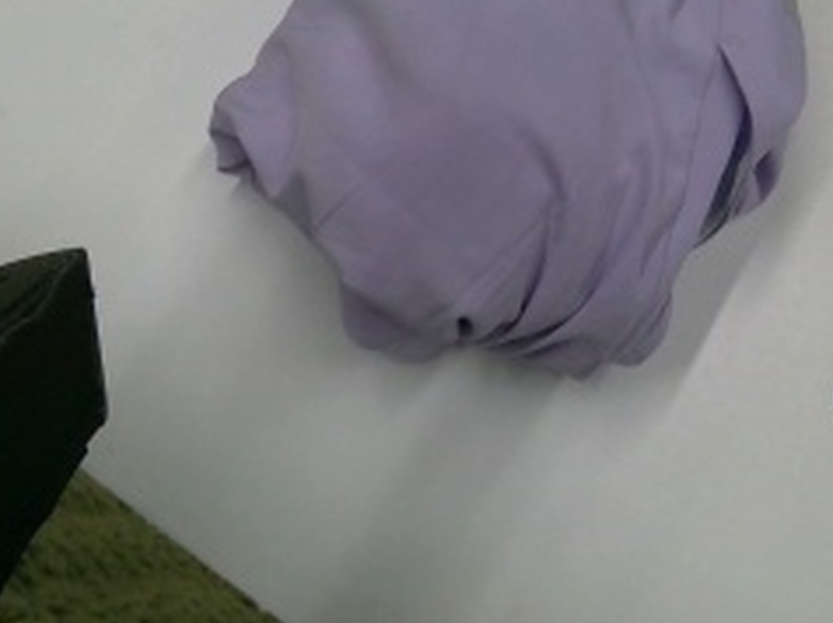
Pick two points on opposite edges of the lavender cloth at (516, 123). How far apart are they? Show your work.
Physical size: about 15.8 cm
Endpoints: (219, 103), (782, 141)
Apparent size = sqrt((782 - 219)^2 + (141 - 103)^2) = 564 px
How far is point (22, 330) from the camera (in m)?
0.076
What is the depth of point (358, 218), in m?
0.183
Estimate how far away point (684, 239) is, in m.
0.196
